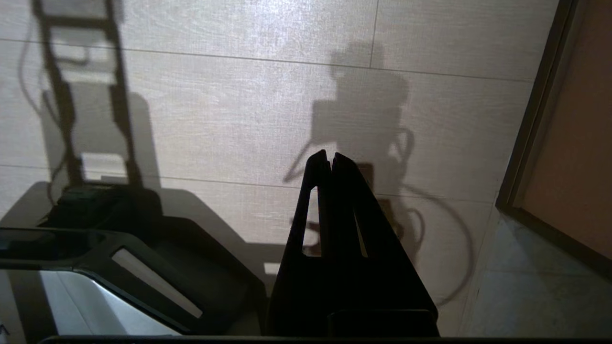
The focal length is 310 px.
### What depth does the camera see the spot at (25, 166) at? Answer in cm. Leave out the unit.
51.2

### What's the range from the camera to the spot at (468, 290)? Answer in cm. Leave out the unit.
57.2

### Which of these is closer to the viewer: the spot at (80, 155) or the spot at (571, 234)?
spot at (571, 234)

### Is it more than 20 centimeters from the camera to the spot at (99, 213)? Return a boolean.
True

### From where this photo was taken, how far away is the spot at (585, 172)? Answer in cm. Leave out the unit.
38.0

